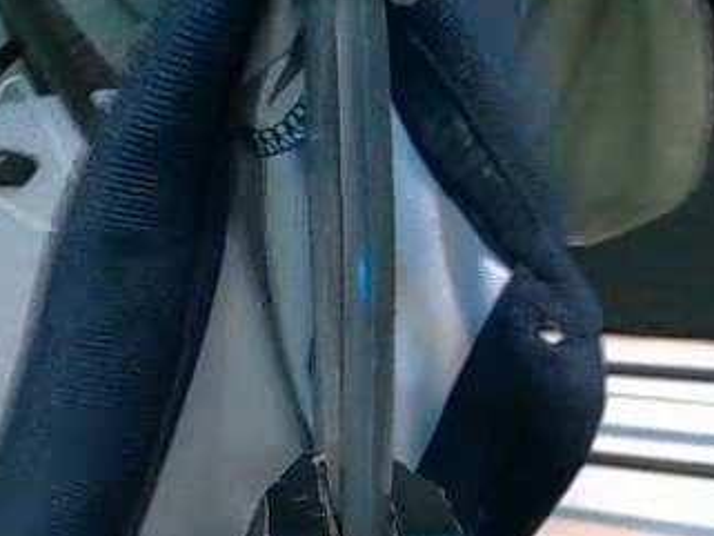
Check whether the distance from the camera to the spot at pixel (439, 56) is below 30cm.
yes
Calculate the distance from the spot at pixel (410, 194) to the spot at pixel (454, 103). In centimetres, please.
Estimated: 1.3cm.
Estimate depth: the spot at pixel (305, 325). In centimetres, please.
Somewhere near 11.3cm.
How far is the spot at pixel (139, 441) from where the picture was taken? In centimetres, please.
Looks like 10.7cm.
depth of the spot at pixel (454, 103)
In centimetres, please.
Its depth is about 12.2cm.
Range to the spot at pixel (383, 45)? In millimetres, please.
Looks like 94mm.
